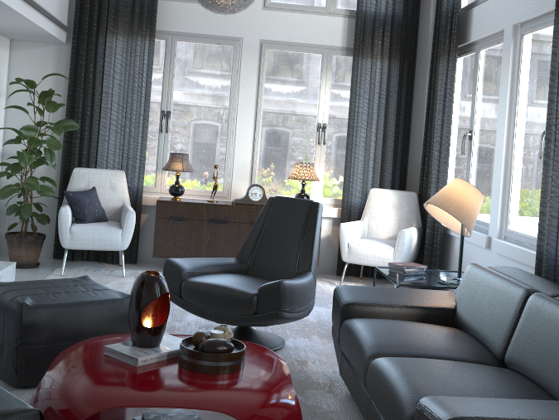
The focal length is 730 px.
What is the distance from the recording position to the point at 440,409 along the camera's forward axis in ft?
6.94

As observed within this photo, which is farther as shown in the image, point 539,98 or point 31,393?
point 539,98

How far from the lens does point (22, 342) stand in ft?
10.6

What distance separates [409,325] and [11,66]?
4588mm

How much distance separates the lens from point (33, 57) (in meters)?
6.42

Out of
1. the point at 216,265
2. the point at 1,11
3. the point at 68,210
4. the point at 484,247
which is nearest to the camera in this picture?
the point at 216,265

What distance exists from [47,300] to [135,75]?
3.46 m

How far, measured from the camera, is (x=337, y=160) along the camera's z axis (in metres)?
6.75

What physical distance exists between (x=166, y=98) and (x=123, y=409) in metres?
3.94

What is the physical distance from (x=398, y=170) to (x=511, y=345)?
12.7ft

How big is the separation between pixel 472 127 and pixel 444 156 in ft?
1.14

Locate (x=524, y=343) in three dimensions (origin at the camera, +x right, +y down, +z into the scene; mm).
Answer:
(944, 511, 2854)

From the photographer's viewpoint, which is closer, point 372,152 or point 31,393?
point 31,393

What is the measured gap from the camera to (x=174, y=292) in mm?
4150

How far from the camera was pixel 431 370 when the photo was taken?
2.67 m

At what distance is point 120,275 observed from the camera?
19.5 ft

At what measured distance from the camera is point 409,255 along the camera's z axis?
6063 mm

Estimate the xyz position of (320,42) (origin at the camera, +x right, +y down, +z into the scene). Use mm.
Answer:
(379, -1531, 6620)

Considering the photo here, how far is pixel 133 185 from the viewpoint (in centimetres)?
648

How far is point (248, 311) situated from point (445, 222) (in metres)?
1.35

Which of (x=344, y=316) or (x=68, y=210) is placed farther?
(x=68, y=210)

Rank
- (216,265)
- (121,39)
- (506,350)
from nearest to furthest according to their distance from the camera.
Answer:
(506,350), (216,265), (121,39)

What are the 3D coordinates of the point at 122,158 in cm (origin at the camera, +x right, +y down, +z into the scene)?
(-136, -45, 638)
